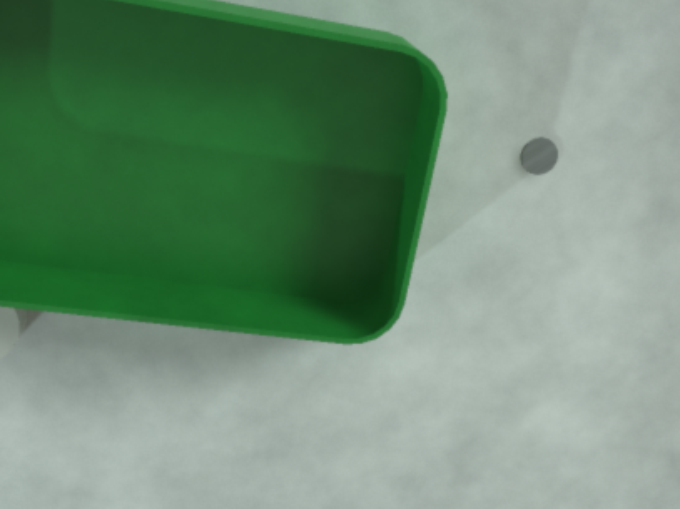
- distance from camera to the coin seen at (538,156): 44 centimeters.
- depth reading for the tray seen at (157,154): 42 centimeters.
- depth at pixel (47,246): 44 centimeters.
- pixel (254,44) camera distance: 41 centimeters.
